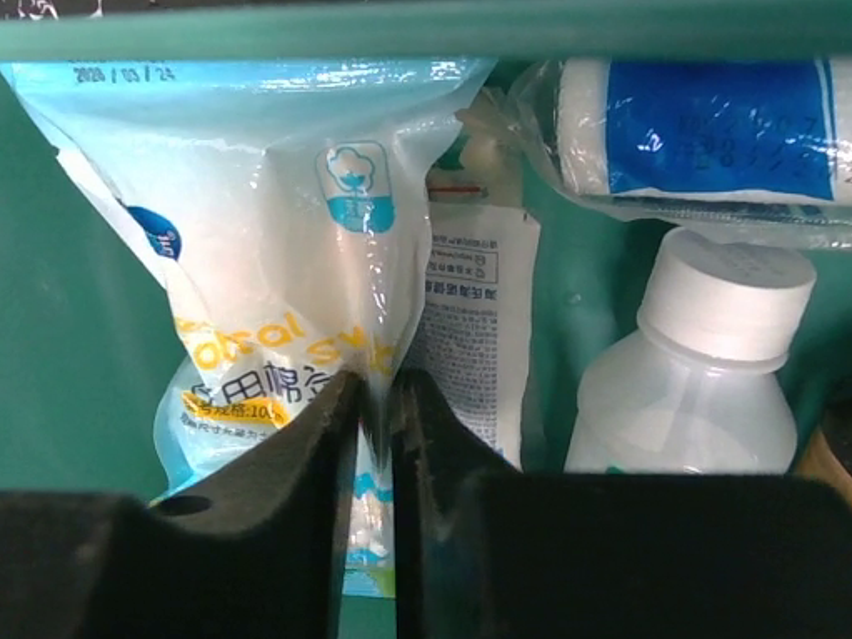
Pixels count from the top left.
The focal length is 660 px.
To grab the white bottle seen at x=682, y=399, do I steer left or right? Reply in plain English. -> My answer: right.
